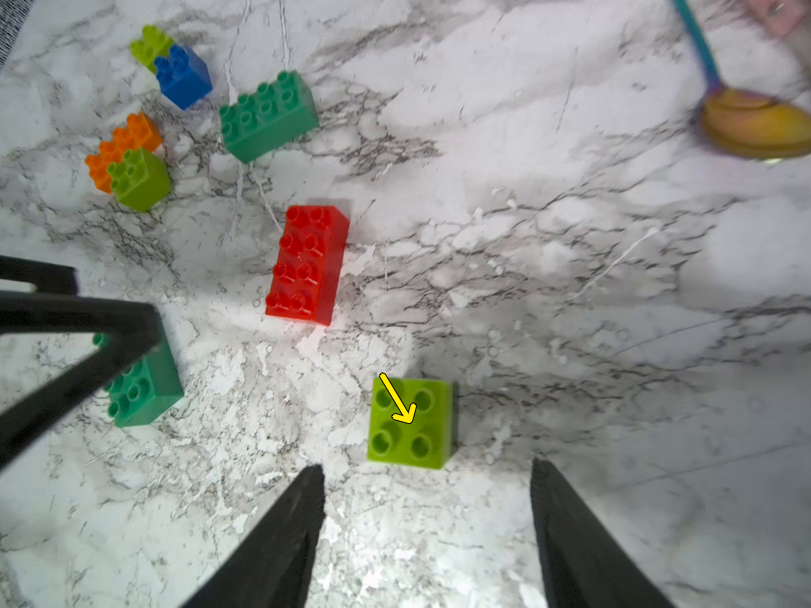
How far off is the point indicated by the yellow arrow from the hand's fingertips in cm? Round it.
About 4 cm
